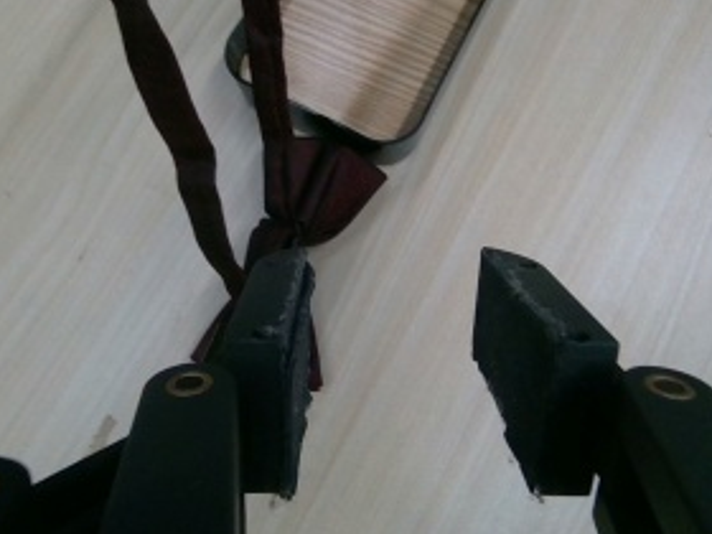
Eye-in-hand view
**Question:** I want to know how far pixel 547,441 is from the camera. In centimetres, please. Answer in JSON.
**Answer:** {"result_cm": 7.7}

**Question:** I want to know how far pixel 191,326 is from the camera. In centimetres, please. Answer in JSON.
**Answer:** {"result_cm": 25.9}

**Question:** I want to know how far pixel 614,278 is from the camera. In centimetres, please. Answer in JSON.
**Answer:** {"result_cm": 26.0}

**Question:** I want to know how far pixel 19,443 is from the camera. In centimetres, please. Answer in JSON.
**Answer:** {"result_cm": 25.1}

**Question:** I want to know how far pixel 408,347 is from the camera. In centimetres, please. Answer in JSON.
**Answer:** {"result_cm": 25.6}

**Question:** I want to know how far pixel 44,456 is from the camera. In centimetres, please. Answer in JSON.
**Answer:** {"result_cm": 25.0}

